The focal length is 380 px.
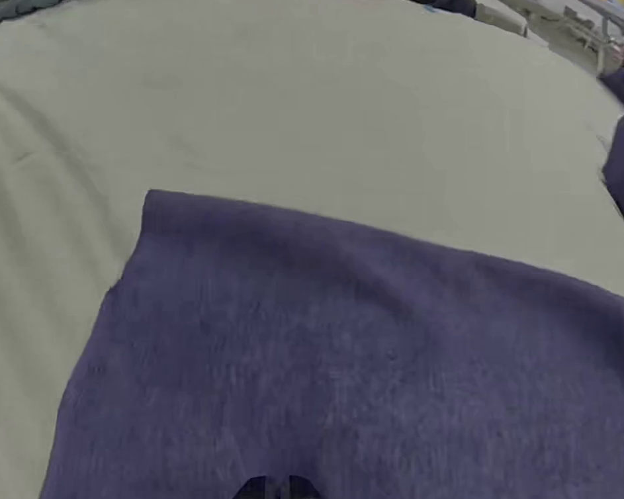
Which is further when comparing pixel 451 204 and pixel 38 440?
pixel 451 204

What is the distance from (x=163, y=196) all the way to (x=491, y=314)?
0.182m

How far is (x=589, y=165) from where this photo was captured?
0.331 metres

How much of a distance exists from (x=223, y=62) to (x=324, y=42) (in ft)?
0.426

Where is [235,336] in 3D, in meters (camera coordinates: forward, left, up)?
(0.154, 0.032, -0.037)

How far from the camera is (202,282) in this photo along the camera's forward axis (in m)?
0.168

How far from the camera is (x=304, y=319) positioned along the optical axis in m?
0.166

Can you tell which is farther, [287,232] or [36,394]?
[287,232]

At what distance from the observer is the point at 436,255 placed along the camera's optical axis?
7.72 inches

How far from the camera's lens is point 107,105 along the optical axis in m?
0.245

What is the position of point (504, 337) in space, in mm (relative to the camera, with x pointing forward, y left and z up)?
(178, -102, -42)

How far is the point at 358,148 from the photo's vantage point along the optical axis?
0.242 m

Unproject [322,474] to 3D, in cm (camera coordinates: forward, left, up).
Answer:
(12.6, -0.5, -8.5)

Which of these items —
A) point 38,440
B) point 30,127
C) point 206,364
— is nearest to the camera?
point 38,440

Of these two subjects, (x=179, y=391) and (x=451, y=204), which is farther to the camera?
(x=451, y=204)

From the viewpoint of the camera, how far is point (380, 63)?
36.3cm

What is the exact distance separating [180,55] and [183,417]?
1.051 feet

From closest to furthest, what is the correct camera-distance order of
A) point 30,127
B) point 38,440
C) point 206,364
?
1. point 38,440
2. point 206,364
3. point 30,127

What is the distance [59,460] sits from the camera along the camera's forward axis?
4.03 inches

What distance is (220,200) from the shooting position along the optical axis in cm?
19.3

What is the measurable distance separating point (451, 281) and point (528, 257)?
0.063 metres

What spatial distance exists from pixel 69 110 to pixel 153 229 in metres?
0.156

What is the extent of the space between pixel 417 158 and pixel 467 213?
53 mm
